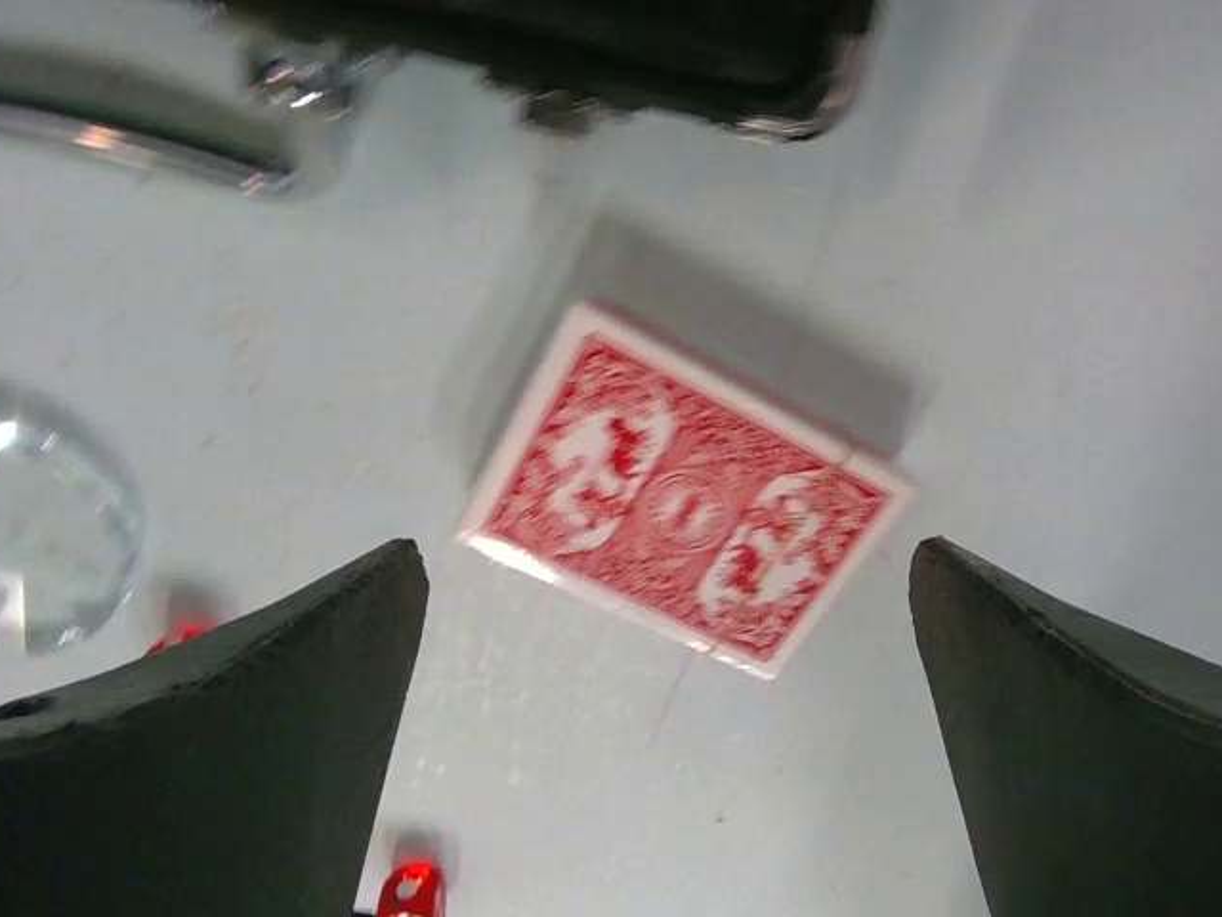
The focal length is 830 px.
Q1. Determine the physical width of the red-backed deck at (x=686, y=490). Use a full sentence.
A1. A grasp on the red-backed deck at (x=686, y=490) requires a jaw opening of about 89 mm.

